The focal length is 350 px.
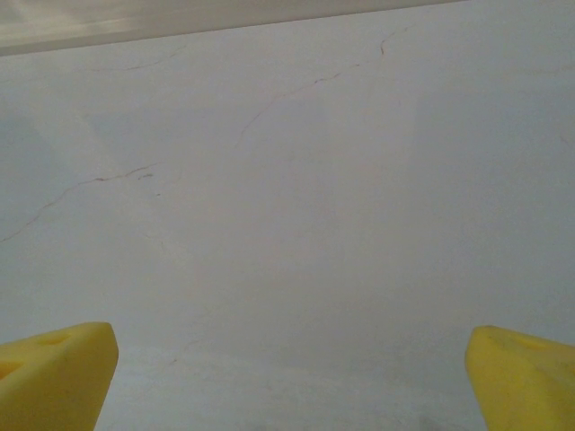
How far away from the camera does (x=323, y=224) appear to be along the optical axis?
201 mm

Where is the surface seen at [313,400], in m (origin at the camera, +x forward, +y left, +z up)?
(0.147, -0.011, -0.077)

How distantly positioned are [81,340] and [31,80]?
451mm

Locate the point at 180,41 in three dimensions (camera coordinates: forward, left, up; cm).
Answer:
(39.3, 11.9, 19.5)

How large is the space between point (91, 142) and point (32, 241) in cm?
10.2

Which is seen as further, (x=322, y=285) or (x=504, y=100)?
(x=504, y=100)

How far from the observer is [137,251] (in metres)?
0.216

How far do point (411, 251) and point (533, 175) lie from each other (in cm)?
8.5

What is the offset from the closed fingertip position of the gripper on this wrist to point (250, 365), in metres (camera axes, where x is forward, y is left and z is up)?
(0.067, 0.018, -0.035)

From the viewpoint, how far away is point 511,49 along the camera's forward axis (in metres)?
0.267

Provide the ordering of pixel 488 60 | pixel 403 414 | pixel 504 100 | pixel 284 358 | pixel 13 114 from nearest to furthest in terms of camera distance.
pixel 403 414, pixel 284 358, pixel 504 100, pixel 488 60, pixel 13 114

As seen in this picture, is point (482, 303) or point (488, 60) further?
point (488, 60)

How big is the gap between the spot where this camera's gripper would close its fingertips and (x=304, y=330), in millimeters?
75

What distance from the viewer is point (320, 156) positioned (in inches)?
9.29

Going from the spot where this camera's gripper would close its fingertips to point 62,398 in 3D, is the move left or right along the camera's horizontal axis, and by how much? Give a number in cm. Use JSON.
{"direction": "left", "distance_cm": 4.9}

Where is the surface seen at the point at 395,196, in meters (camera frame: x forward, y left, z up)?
(0.204, -0.064, 0.011)

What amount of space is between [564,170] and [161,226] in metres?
0.238

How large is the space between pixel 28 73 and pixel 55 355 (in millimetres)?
482

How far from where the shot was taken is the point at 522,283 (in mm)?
160

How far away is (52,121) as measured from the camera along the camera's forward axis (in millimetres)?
338

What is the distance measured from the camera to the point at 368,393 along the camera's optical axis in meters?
0.144

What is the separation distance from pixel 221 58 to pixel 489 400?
0.351m

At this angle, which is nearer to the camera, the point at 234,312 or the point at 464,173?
the point at 234,312

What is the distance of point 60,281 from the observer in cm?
21.3

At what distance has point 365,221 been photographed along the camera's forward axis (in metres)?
0.197

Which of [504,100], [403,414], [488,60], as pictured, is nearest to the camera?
[403,414]

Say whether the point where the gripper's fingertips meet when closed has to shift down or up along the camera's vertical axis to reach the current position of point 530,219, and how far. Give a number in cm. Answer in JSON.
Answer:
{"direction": "up", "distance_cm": 3.2}
